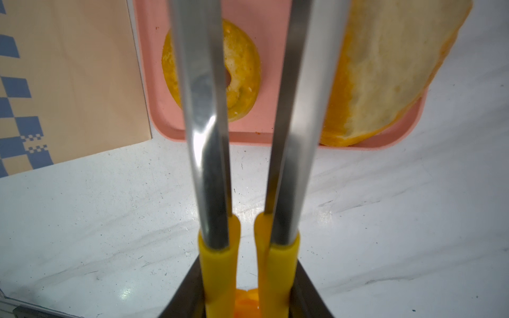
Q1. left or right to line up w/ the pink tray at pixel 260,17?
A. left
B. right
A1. B

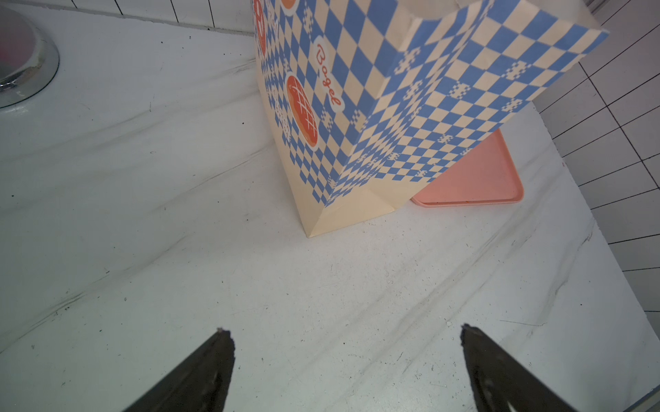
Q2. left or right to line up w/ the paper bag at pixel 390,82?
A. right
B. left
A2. A

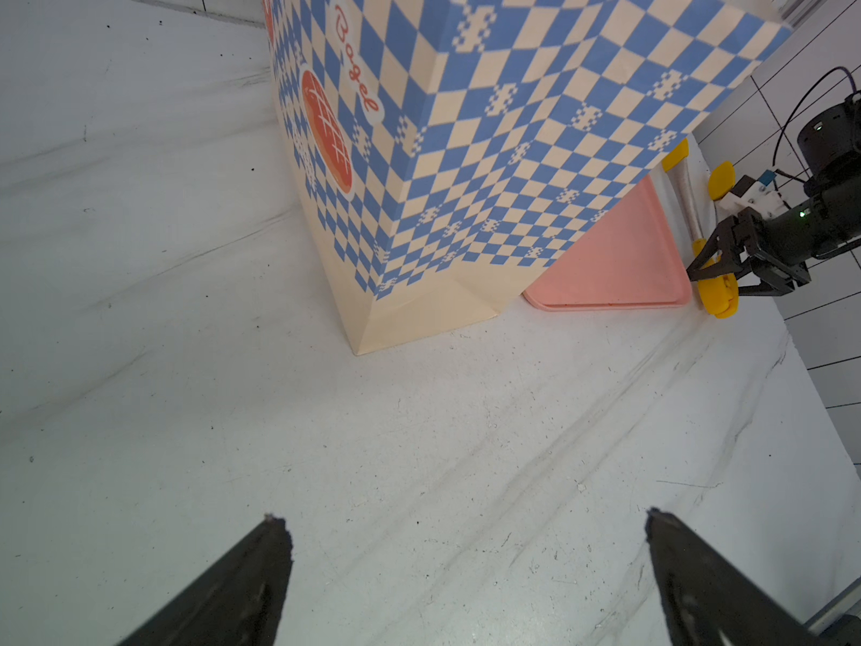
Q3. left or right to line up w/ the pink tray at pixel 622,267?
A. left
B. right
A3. B

